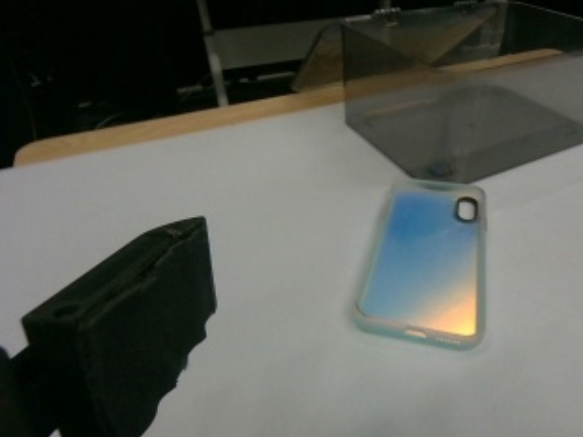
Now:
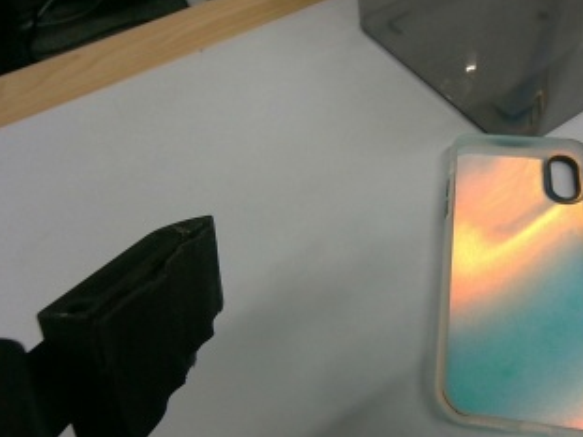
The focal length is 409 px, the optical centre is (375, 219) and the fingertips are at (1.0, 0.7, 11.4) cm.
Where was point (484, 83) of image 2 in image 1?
[423, 155]
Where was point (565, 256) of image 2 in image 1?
[459, 249]
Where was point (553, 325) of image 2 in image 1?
[442, 280]
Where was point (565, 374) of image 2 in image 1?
[443, 304]
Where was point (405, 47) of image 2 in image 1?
[374, 134]
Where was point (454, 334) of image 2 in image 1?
[372, 277]
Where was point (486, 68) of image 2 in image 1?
[427, 148]
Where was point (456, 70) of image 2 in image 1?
[406, 148]
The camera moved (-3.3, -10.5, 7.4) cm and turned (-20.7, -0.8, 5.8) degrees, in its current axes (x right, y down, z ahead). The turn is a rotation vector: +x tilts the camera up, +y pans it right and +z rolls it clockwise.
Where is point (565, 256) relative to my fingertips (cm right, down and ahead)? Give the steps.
Match in image 1: (459, 249)
Lens distortion: small
With the camera's turn undone = (459, 249) rotated by (20.7, 0.8, -5.8) degrees = (464, 88)
Parallax in y = 88 - 256 = -168 px
Pixels from centre = 88 - 219 = -131 px
Depth = (focal length * move down - pixels from centre * move ahead) / parallax = (409 * (-10.5) - (-131) * 7.4) / (-168) = (-4294.5 - (-969.4)) / (-168) = -3325.1 / (-168) = 19.8 cm
Right of the camera = (x - centre x) * depth / focal length = (565 - 375) * 19.8 / 409 = 9.2 cm
Down from the camera = (y - centre y) * depth / focal length = (256 - 219) * 19.8 / 409 = 1.8 cm
From the fingertips = (right, down, depth) - fingertips = (9.2, 1.8, 19.8) - (1.0, 0.7, 11.4) = (8.2, 1.1, 8.4) cm
Would closing now pinch that exact spot? no
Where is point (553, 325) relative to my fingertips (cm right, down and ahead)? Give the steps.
Match in image 1: (442, 280)
Lens distortion: small
With the camera's turn undone = (442, 280) rotated by (20.7, 0.8, -5.8) degrees = (447, 123)
Parallax in y = 123 - 325 = -202 px
Pixels from centre = 123 - 219 = -96 px
Depth = (focal length * move down - pixels from centre * move ahead) / parallax = (409 * (-10.5) - (-96) * 7.4) / (-202) = (-4294.5 - (-710.4)) / (-202) = -3584.1 / (-202) = 17.7 cm
Right of the camera = (x - centre x) * depth / focal length = (553 - 375) * 17.7 / 409 = 7.7 cm
Down from the camera = (y - centre y) * depth / focal length = (325 - 219) * 17.7 / 409 = 4.6 cm
From the fingertips = (right, down, depth) - fingertips = (7.7, 4.6, 17.7) - (1.0, 0.7, 11.4) = (6.7, 3.9, 6.3) cm
Would closing now pinch that exact spot? no
